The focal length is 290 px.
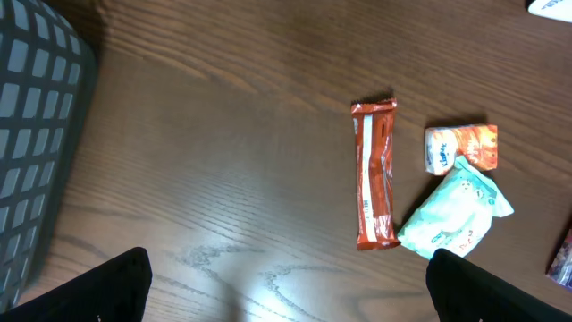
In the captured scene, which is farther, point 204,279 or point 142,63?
point 204,279

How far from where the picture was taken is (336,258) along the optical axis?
0.367 m

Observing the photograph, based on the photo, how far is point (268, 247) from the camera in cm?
36.4

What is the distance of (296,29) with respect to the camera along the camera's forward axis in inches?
13.46

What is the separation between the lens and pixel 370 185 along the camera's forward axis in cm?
34.2

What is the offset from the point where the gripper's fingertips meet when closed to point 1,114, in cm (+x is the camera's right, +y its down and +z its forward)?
(-21.7, -7.0, 12.4)

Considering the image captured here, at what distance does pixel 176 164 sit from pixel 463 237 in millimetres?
344

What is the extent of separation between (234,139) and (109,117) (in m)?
0.152

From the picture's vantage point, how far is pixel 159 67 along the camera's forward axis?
342 millimetres

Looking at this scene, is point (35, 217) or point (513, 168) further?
point (513, 168)

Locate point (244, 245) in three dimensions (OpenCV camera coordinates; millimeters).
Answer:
(-54, 105, 363)

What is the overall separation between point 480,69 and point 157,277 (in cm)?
47.6

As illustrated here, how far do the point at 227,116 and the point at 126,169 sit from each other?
139 mm

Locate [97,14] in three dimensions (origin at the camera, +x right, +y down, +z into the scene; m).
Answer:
(-0.222, -0.172, 0.336)

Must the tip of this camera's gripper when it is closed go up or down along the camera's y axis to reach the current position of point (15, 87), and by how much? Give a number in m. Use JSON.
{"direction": "up", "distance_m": 0.092}

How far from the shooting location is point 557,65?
0.352 m

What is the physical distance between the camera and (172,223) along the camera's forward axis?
359mm

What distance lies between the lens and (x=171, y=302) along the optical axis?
36.8cm

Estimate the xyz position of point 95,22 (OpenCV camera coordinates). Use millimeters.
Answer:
(-226, -163, 337)

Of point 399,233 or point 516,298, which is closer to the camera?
point 516,298

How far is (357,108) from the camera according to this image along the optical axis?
34.3 centimetres

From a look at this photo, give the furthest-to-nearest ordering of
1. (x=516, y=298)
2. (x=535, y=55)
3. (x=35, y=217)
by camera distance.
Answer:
1. (x=535, y=55)
2. (x=35, y=217)
3. (x=516, y=298)

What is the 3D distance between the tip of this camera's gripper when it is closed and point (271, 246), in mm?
279

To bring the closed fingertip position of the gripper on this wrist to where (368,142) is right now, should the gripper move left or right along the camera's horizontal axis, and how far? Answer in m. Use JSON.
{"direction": "right", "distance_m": 0.095}

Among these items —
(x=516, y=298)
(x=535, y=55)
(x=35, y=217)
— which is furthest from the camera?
(x=535, y=55)

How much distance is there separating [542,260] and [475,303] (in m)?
0.423

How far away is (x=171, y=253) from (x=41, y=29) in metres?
0.264
